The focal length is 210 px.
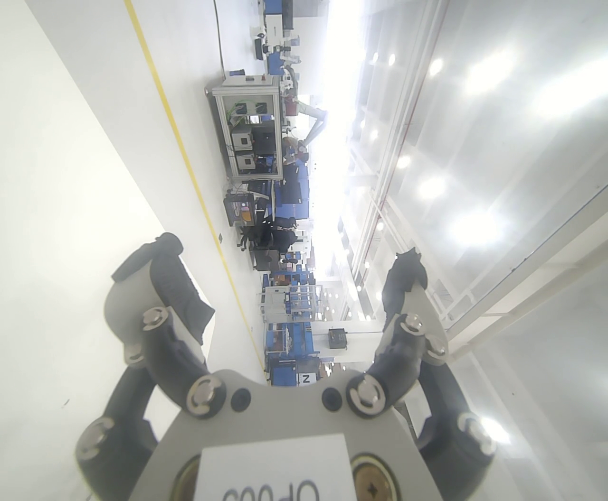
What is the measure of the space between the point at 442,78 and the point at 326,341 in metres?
6.721

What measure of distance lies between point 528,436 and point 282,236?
17.389ft

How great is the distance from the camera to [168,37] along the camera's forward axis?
180.8 cm

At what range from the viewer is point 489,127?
3.339 metres

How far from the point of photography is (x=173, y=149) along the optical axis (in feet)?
6.101

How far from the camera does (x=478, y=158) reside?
11.783 feet

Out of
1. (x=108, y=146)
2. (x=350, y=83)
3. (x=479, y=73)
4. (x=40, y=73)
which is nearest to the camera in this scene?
(x=40, y=73)

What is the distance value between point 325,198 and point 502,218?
152.86 inches

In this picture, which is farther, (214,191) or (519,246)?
(519,246)

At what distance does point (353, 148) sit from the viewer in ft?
20.806

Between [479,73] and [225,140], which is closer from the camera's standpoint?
[225,140]

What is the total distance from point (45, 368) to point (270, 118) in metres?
3.582

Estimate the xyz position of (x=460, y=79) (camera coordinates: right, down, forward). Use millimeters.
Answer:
(2868, -2886, 3604)

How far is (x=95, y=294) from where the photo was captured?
14.34 inches

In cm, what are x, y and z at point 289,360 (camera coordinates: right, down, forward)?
(-8.4, 318.9, 605.6)

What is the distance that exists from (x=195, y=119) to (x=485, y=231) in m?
4.802

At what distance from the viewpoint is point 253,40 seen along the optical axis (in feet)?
14.237

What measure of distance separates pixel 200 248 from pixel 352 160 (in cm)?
572.3

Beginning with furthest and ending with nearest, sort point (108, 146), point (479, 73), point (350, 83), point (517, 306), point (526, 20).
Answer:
point (350, 83) > point (517, 306) > point (479, 73) > point (526, 20) > point (108, 146)

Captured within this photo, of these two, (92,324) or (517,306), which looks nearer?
(92,324)

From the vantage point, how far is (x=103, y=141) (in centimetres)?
39.4

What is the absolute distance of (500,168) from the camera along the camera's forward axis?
331.2 centimetres

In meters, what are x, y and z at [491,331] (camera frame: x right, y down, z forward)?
(4.042, 1.682, 4.293)
